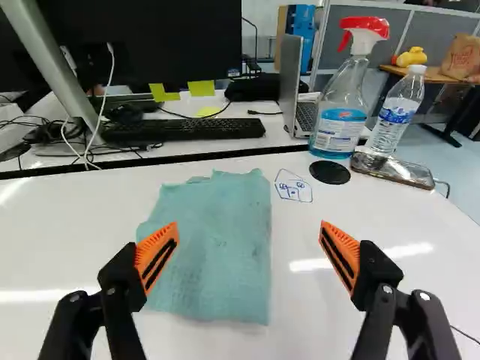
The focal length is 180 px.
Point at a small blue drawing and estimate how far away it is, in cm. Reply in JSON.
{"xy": [293, 186], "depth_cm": 37.8}
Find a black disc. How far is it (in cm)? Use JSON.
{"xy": [330, 172], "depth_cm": 40.9}
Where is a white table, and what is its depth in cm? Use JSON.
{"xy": [83, 224], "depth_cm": 29.2}
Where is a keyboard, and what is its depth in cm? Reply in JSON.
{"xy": [183, 129], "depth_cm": 50.5}
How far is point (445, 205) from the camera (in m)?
0.333
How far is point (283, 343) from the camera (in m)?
0.186
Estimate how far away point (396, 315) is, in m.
0.102
